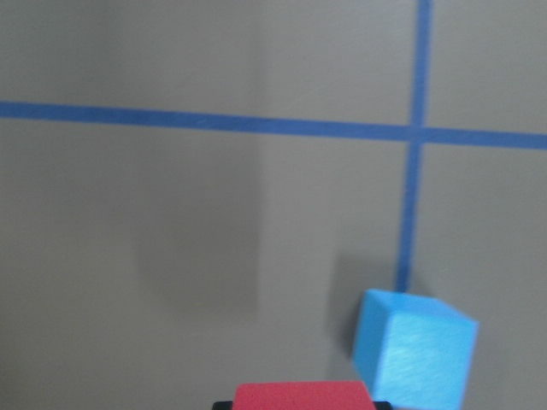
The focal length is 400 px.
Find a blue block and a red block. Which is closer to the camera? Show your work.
Blue block: pixel (414, 342), depth ≈ 22.9 cm
Red block: pixel (291, 395), depth ≈ 14.5 cm
Depths: 14.5 < 22.9
Closer to the camera: red block
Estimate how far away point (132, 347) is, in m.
0.271
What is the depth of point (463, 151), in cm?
27.2
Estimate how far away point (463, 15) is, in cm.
26.9
